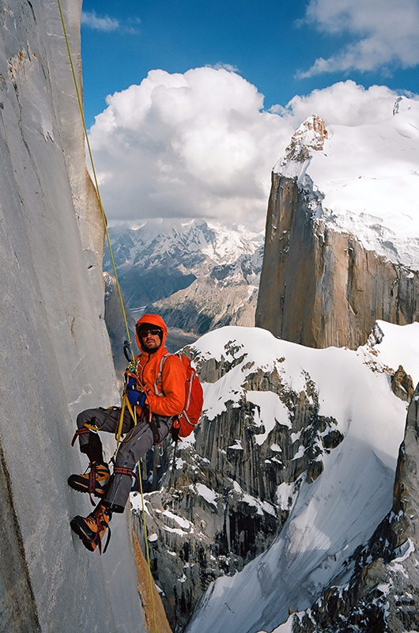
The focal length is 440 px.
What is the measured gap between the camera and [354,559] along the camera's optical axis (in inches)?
981

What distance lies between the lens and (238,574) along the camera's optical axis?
38156mm

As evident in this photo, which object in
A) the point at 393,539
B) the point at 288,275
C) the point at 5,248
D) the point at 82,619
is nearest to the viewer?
the point at 5,248

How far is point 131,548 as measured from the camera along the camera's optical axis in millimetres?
7934

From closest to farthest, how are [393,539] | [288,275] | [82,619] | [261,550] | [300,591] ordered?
[82,619]
[393,539]
[300,591]
[261,550]
[288,275]

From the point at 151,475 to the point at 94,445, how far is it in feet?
140

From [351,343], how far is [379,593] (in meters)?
26.3

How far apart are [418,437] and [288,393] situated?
2021 cm

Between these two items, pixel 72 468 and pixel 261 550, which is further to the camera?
pixel 261 550

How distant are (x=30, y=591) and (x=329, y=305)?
4066cm

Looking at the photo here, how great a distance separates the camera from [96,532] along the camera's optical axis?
4.00m

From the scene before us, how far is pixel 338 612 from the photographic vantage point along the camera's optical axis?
63.0 ft

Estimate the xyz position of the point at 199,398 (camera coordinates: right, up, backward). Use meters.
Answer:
(-0.13, -1.04, -5.59)

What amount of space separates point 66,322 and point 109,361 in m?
2.71

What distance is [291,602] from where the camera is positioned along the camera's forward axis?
2956cm

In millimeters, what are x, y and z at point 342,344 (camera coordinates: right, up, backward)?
(12642, -2663, -41812)

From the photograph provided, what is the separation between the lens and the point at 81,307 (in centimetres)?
659

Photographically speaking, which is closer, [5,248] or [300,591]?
[5,248]

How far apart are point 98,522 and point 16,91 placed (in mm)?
4627

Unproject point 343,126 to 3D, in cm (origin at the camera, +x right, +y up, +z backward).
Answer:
(1748, 2470, -5747)

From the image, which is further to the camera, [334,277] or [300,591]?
[334,277]

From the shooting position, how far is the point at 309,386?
130 ft

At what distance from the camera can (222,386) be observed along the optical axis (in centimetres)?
4206
